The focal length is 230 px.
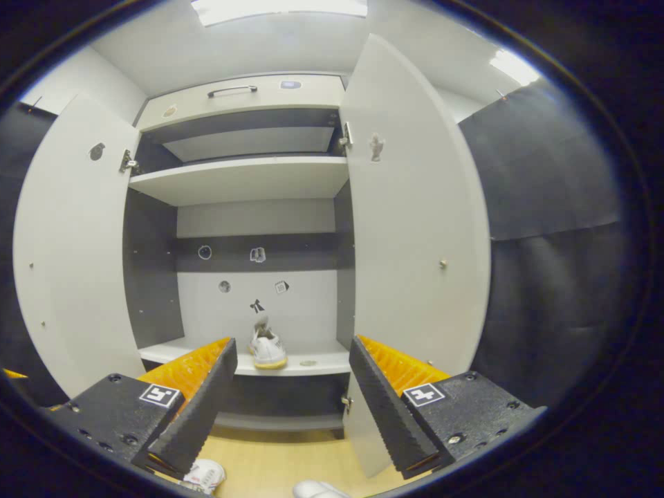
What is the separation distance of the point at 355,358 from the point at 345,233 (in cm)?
40.8

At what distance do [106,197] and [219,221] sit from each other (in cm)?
36.0

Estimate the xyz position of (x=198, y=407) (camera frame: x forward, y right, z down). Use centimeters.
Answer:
(5.6, -5.0, 7.5)

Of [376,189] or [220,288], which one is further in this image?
[220,288]

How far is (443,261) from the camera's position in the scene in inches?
6.54

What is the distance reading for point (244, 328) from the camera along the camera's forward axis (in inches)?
23.00

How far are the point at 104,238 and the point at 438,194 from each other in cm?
50.6

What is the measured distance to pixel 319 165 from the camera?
403 mm

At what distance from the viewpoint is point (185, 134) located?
0.39 metres

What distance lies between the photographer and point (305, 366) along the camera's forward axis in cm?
39.5

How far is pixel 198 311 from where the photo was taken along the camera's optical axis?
1.830 feet

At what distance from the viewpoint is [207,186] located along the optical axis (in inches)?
17.32

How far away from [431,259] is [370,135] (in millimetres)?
220

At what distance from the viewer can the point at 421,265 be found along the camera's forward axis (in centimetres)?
19.7

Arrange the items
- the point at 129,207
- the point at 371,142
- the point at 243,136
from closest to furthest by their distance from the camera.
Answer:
the point at 371,142 → the point at 129,207 → the point at 243,136

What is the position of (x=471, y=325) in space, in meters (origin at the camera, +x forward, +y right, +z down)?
(0.125, 0.101, 0.058)

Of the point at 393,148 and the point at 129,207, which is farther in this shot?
the point at 129,207

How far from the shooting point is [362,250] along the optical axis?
13.98 inches

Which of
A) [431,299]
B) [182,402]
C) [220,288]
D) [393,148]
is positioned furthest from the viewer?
[220,288]

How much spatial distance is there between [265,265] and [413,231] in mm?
485

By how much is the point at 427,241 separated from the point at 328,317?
515 mm

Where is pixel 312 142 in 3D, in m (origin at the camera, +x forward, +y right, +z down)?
(0.566, -0.043, -0.347)

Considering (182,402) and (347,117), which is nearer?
(182,402)
